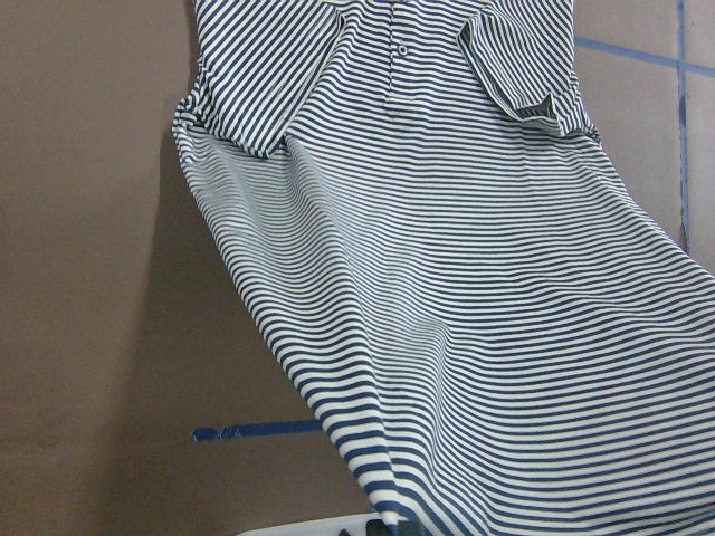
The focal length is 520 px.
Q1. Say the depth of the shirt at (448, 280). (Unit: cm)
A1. It's 40.7 cm away.

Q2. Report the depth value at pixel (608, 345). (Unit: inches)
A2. The depth is 14.7 in.

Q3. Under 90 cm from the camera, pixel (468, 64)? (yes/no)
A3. yes

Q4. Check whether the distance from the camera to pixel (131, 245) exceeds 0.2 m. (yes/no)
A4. yes

